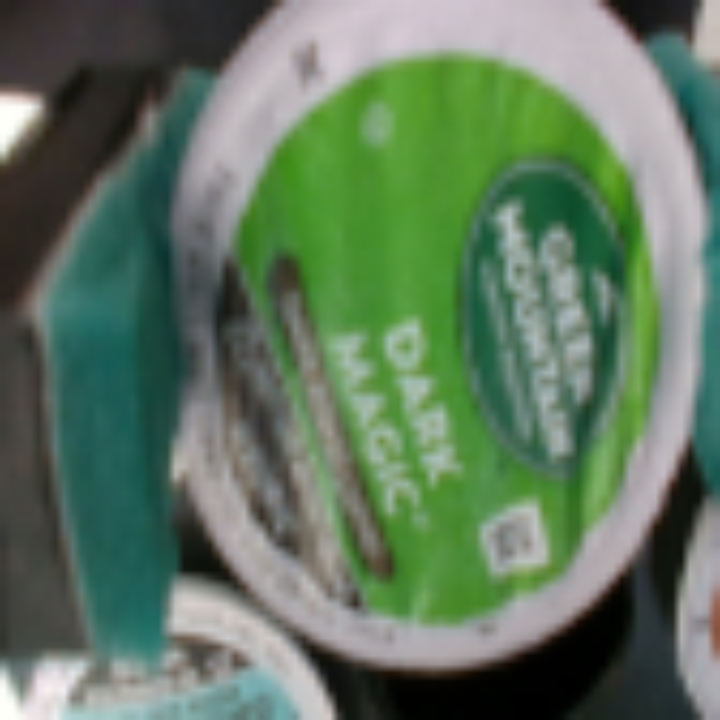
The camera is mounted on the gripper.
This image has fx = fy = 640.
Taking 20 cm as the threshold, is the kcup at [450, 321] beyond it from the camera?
No.
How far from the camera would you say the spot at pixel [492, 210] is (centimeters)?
Roughly 10.1 cm.
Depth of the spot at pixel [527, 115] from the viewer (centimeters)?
Roughly 9.5 cm.
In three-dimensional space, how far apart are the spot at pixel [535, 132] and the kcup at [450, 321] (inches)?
Roughly 1.3 in.
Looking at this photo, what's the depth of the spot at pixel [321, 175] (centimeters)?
Roughly 10.1 cm.
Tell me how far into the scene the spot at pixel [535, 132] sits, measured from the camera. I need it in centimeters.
Roughly 9.6 cm.
